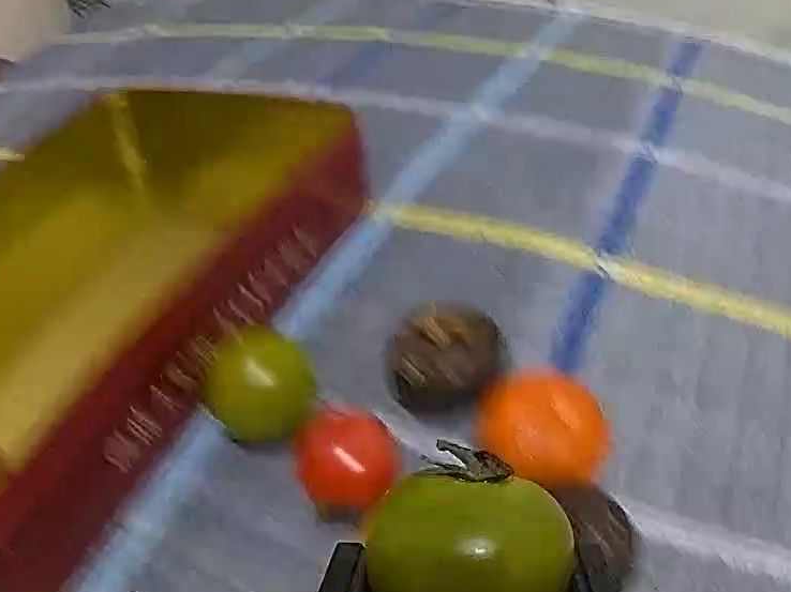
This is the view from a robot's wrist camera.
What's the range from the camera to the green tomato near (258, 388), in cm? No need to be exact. ~19 centimetres.
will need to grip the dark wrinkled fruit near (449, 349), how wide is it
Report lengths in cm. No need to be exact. ~4 centimetres.
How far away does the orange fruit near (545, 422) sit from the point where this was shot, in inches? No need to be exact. ~7 inches.
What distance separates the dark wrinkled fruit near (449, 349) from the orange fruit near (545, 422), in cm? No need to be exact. ~4 centimetres.
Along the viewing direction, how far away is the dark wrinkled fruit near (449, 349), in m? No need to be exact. ~0.21 metres.
